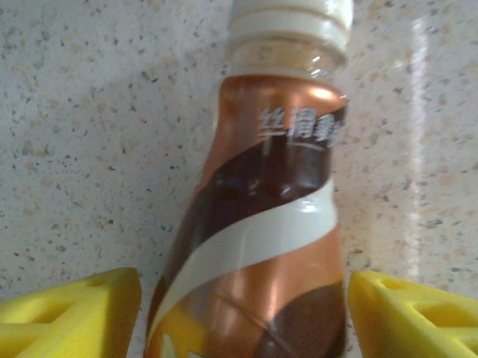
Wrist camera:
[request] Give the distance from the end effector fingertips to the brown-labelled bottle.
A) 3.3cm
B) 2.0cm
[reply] A) 3.3cm
